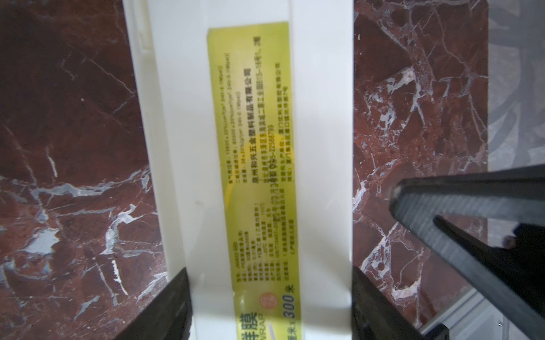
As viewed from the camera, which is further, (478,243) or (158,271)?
(158,271)

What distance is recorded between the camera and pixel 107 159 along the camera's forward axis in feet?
0.474

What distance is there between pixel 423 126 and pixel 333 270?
0.901ft

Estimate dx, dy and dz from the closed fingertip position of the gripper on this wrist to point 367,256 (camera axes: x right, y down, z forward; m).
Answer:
(0.129, 0.060, 0.160)

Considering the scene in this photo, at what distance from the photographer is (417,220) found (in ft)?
0.277

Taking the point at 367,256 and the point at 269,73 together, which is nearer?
the point at 269,73

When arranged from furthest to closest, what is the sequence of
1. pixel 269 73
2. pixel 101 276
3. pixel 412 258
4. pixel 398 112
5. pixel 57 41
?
pixel 412 258 → pixel 398 112 → pixel 101 276 → pixel 57 41 → pixel 269 73

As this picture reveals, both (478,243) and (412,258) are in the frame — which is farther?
(412,258)

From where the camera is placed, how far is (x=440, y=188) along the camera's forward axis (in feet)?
0.258

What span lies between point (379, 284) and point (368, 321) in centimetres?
24.7

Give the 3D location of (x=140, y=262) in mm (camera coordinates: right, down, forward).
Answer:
(-110, 74, 161)

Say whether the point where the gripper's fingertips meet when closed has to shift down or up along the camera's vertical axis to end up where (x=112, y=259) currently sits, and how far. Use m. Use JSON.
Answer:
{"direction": "down", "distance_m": 0.018}

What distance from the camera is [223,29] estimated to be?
0.068m

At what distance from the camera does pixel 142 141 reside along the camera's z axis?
15.1 centimetres

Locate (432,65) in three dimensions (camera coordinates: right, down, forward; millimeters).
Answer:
(214, -129, 252)

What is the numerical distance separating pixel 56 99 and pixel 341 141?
18.6cm

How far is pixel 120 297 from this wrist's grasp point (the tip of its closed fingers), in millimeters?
150

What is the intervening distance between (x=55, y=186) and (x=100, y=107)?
61 mm

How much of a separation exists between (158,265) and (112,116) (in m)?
0.120

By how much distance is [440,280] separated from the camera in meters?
0.322

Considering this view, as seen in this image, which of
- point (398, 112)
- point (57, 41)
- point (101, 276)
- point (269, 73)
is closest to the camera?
point (269, 73)

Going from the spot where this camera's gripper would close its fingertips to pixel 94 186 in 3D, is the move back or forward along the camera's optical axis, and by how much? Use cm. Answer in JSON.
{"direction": "forward", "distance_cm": 4.8}

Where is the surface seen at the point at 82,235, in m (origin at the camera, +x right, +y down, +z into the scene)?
(-0.143, 0.047, 0.145)

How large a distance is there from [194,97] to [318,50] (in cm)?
4.8

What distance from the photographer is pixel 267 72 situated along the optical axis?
0.227 ft

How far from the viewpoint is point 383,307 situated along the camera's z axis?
0.067 meters

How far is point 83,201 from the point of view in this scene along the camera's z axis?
0.467 feet
